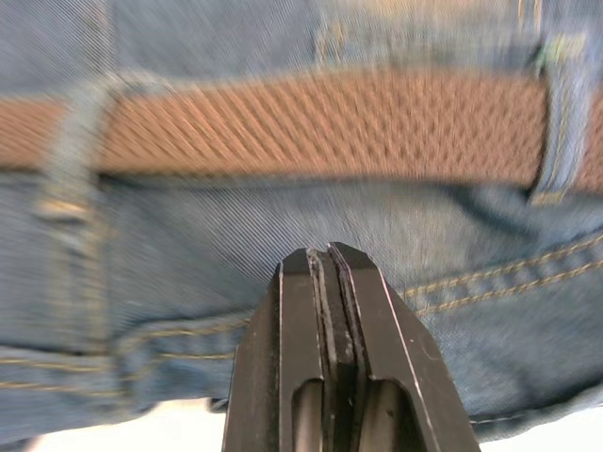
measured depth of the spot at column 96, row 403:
108 millimeters
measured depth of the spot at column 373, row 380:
56 millimeters
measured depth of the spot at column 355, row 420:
62 millimeters
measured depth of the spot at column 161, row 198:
113 millimeters
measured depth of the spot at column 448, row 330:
105 millimeters
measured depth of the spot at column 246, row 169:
104 millimeters
